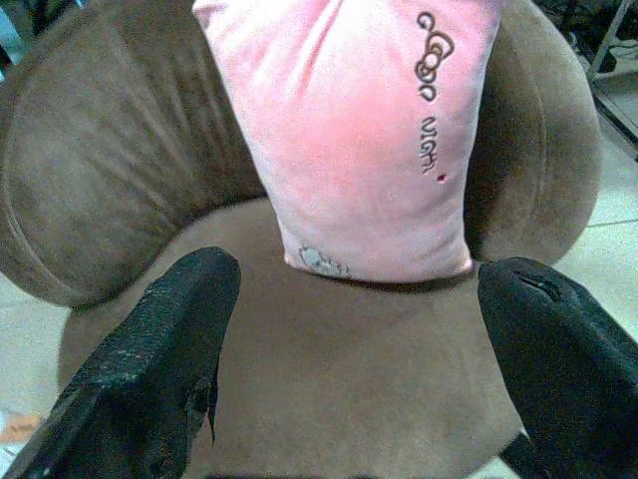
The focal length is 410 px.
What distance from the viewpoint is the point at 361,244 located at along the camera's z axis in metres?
0.512

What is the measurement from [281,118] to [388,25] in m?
0.128

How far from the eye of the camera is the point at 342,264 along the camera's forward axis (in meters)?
0.560

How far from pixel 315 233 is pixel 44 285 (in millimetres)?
414

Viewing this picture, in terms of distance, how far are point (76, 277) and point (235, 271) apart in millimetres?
613

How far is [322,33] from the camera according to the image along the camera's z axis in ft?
1.144

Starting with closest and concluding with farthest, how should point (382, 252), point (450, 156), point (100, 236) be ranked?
point (450, 156) → point (382, 252) → point (100, 236)

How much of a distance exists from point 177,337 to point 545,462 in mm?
68

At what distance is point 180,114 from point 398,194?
0.395 metres

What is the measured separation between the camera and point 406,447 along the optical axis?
1.551ft

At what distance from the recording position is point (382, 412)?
489 mm

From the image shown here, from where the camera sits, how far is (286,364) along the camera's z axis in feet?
1.729

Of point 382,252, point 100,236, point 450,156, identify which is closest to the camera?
point 450,156

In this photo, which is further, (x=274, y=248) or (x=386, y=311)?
(x=274, y=248)

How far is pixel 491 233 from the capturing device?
567 millimetres

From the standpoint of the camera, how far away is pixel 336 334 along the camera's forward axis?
54.5 cm

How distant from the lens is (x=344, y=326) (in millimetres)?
551

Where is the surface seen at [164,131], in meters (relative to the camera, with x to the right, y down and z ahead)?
(-0.248, -0.171, 0.644)

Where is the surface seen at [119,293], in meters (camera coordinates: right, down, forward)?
(-0.333, 0.090, 0.668)

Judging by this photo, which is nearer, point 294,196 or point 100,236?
point 294,196

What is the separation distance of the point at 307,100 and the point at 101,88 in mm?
382

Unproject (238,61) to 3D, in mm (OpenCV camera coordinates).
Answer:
(-78, -167, 382)
